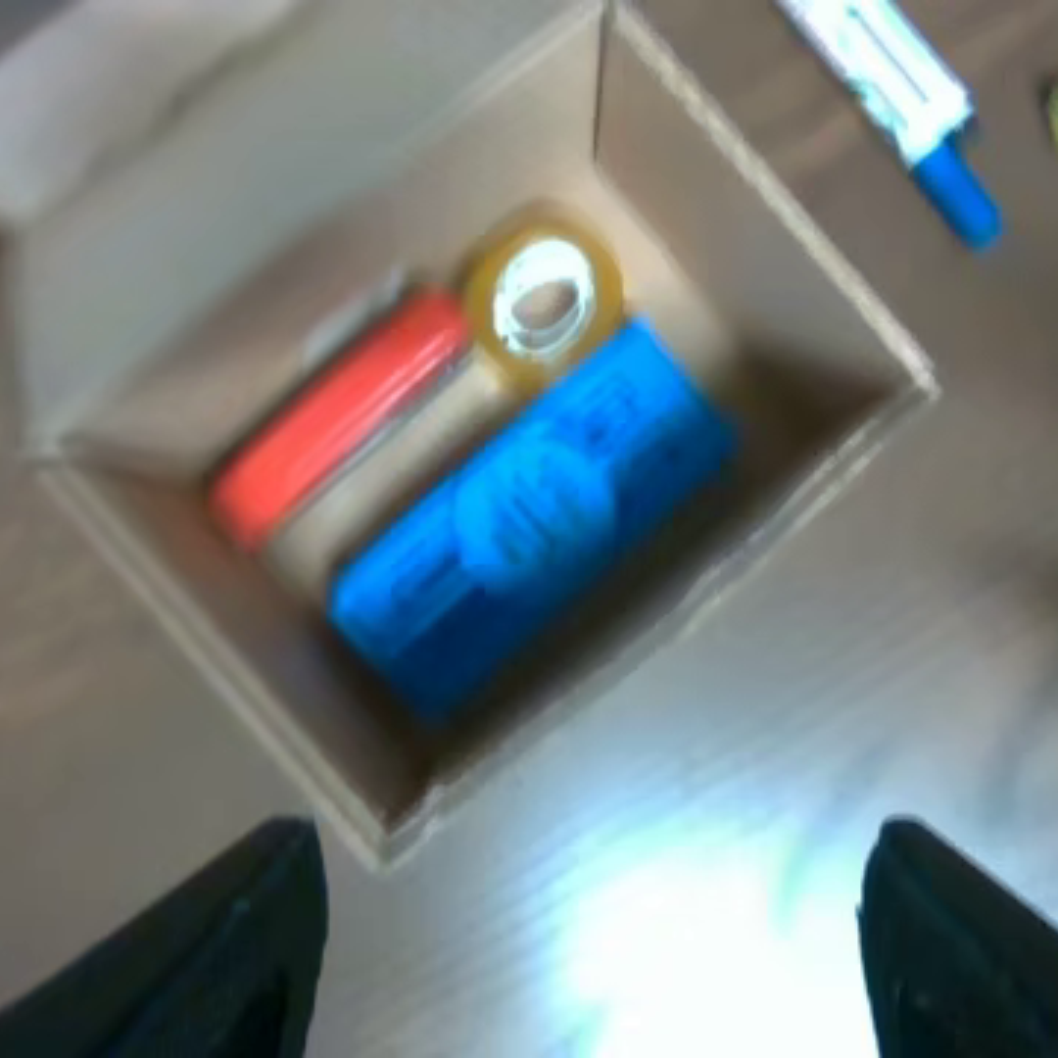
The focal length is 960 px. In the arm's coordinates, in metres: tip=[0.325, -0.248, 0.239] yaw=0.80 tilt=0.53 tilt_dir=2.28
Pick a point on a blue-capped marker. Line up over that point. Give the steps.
Blue-capped marker: pixel (915, 98)
Where the gripper would land: (551, 702)
Offset right in the image ≈ 0.129 m
Offset up in the image ≈ 0.206 m
Image right, in the arm's axes = (cos(yaw), sin(yaw)) = (cos(0.80), sin(0.80)) = (0.697, 0.717)
Image up, in the arm's axes = (-sin(yaw), cos(yaw)) = (-0.717, 0.697)
Move = offset right · image right + offset up · image up = 0.129 · (0.697, 0.717) + 0.206 · (-0.717, 0.697) = (-0.058, 0.236) m
New position = tip + move = (0.325, -0.248) + (-0.058, 0.236) = (0.267, -0.012) m
Length of the move = √((-0.058)² + 0.236²) = 0.243 m
Lined up before moving (within 0.02 m)? 0.243 ≥ 0.02, so no
